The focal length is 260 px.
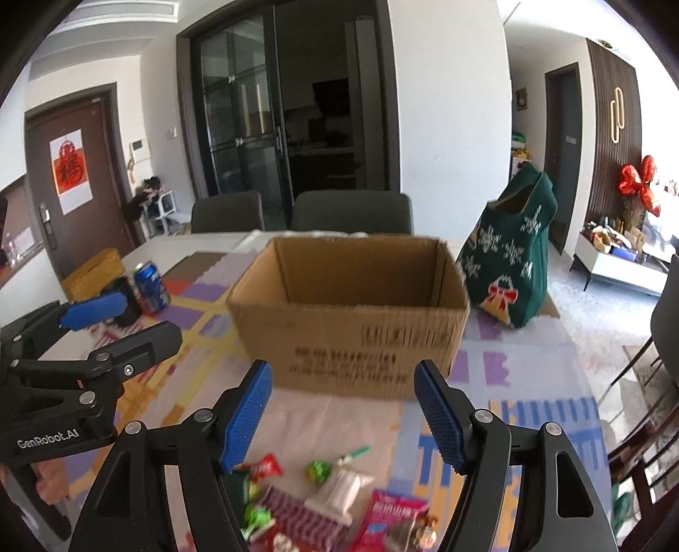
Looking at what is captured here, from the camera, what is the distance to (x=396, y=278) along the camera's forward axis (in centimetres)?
35.6

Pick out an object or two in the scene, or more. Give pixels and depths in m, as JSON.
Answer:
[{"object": "open cardboard box", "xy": [348, 336], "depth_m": 0.235}]

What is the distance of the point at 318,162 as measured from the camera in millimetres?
3204

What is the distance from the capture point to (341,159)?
3091 millimetres

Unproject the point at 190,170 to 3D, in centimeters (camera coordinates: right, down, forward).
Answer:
(-117.1, -93.6, 160.1)

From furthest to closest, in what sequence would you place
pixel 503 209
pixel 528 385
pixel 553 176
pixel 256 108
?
pixel 553 176 → pixel 256 108 → pixel 503 209 → pixel 528 385

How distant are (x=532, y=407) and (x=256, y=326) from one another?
1.154 ft

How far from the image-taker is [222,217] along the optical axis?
0.93 metres

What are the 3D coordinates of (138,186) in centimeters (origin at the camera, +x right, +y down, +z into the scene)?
(-177.9, -92.6, 161.9)

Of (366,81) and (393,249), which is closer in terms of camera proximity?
(393,249)

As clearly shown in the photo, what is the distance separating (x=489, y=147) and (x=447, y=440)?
56.07 inches

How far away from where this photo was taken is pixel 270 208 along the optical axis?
1777 mm

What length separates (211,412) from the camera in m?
0.07

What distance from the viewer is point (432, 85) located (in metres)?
0.93

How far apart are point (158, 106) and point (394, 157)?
194.6cm

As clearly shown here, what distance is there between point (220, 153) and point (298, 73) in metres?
2.22

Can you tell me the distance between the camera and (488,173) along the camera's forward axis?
111.2cm

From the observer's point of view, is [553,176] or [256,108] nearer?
[256,108]
